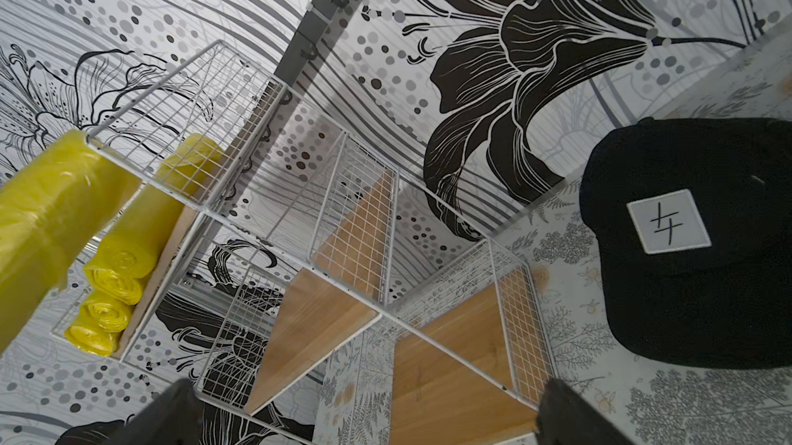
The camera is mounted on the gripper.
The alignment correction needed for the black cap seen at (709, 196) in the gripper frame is 28.2 centimeters right and 4.5 centimeters down.
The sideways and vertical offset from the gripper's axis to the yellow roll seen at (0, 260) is 20.3 centimeters left and 2.9 centimeters down.
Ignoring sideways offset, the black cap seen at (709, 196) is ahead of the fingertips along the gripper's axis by 20.3 centimeters.
